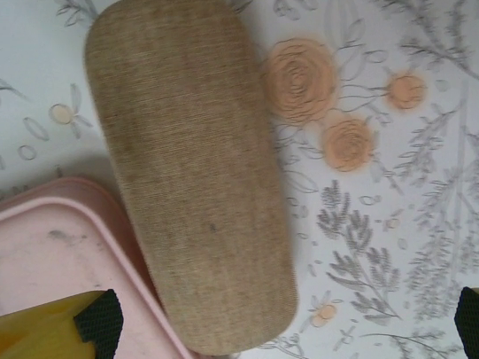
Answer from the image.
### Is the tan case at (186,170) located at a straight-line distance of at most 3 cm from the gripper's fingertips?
no

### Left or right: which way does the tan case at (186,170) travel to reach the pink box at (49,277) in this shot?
left

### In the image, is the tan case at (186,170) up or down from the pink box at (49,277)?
up

